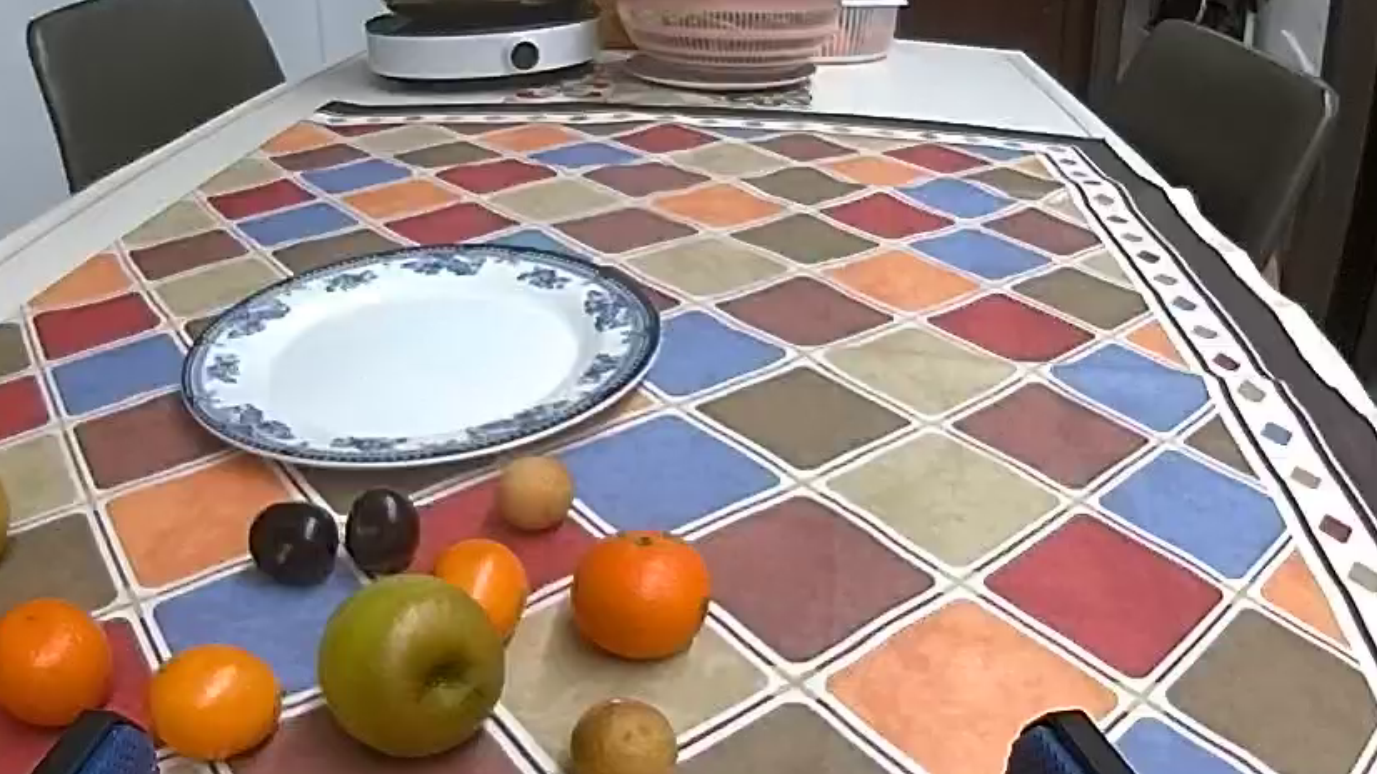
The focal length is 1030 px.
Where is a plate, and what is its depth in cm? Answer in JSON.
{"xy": [414, 357], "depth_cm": 46.7}
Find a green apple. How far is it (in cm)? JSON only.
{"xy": [414, 651], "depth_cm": 24.8}
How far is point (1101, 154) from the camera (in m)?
0.79
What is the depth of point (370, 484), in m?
0.38
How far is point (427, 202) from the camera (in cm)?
67.7
